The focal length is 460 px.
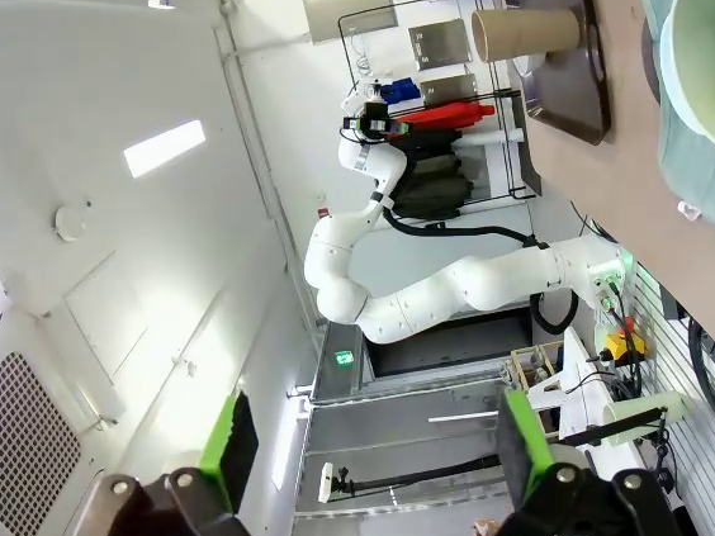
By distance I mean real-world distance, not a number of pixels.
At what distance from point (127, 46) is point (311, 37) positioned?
2.121 metres

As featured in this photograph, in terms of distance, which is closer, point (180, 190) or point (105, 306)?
point (105, 306)

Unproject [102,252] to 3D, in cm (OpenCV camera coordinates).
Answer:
(-131.6, -8.5, 212.0)

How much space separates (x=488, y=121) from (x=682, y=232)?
431.2 centimetres

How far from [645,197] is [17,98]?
2.290 m

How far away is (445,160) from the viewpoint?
4440mm

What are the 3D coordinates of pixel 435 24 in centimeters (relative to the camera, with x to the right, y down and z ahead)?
(73.7, -235.2, 397.1)

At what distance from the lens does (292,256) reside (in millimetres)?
5191

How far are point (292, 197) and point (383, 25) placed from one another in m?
2.073

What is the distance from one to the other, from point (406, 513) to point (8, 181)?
123.65 inches

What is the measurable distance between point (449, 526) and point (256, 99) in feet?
14.110

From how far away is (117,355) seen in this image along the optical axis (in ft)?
6.802

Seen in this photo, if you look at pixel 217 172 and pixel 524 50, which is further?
pixel 217 172

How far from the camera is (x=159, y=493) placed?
0.093m

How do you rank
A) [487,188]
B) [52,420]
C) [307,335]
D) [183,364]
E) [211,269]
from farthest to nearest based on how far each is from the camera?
[307,335]
[487,188]
[211,269]
[183,364]
[52,420]

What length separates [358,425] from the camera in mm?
3825

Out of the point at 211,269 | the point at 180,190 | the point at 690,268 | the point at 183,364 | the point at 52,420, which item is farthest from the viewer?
the point at 211,269

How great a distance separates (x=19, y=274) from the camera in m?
1.530

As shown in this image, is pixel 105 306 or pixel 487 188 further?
pixel 487 188

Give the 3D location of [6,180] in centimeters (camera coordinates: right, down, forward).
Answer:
(-147.1, -37.5, 150.7)

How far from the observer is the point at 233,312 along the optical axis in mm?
3562

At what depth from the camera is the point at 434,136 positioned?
14.372 feet

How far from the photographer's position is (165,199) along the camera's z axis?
9.289 ft
